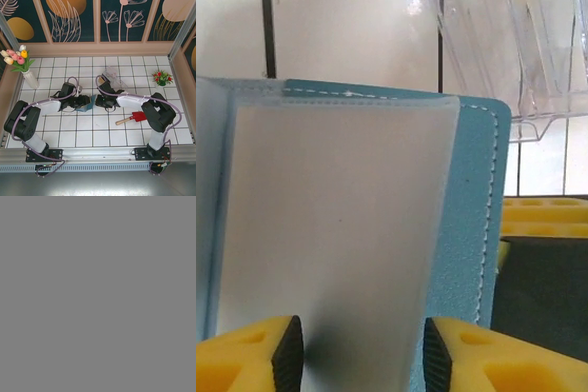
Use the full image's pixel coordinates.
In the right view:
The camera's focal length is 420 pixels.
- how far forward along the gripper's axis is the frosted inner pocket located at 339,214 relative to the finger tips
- It's 0.008 meters.
